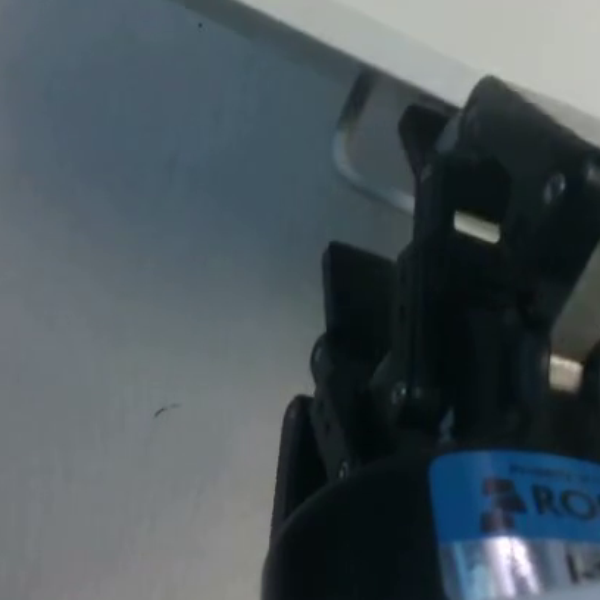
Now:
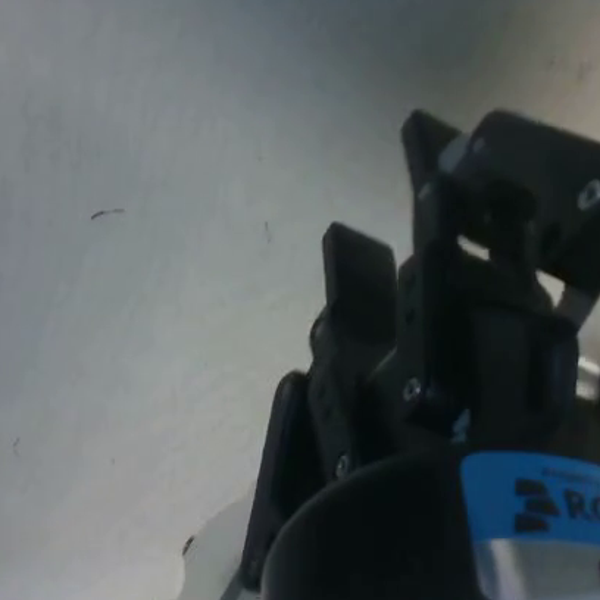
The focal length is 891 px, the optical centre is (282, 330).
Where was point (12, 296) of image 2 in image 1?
[99, 490]
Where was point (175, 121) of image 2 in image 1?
[210, 327]
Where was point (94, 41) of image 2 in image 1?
[141, 279]
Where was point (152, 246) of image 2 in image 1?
[206, 431]
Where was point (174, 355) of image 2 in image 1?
[237, 522]
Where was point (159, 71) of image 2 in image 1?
[192, 292]
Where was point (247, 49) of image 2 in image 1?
[258, 263]
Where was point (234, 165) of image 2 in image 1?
[263, 354]
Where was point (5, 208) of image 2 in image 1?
[87, 418]
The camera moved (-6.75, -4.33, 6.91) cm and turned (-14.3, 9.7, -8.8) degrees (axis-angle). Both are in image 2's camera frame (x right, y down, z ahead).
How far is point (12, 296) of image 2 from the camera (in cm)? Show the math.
Same point in image 1: (99, 490)
Lens distortion: small
With the camera's turn undone = (99, 490) rotated by (14.3, -9.7, 8.8) degrees = (-69, 225)
Parallax in x = -69 - 12 = -81 px
Pixels from centre = -69 - 282 = -351 px
Depth = (focal length × move right - pixels from centre × move ahead) / parallax = (891 × (-6.75) - (-351) × 6.91) / (-81) = (-6014.25 - (-2425.41)) / (-81) = -3588.84 / (-81) = 44.3 cm
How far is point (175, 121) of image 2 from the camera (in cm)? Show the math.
Same point in image 1: (210, 327)
Lens distortion: small
With the camera's turn undone = (210, 327) rotated by (14.3, -9.7, 8.8) degrees = (68, 73)
Parallax in x = 68 - 175 = -107 px
Pixels from centre = 68 - 282 = -214 px
Depth = (focal length × move right - pixels from centre × move ahead) / parallax = (891 × (-6.75) - (-214) × 6.91) / (-107) = (-6014.25 - (-1478.74)) / (-107) = -4535.51 / (-107) = 42.4 cm
